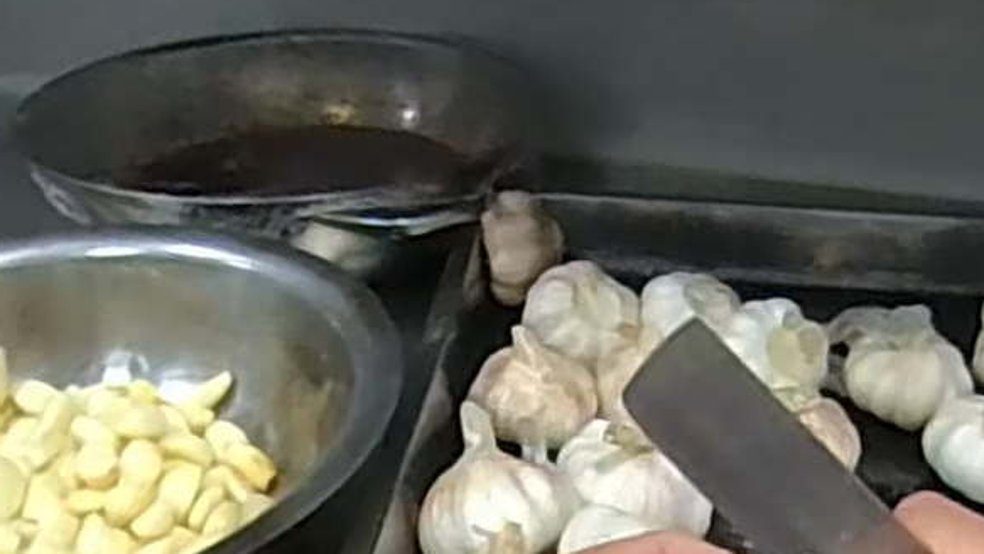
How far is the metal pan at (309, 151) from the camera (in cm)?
73.9
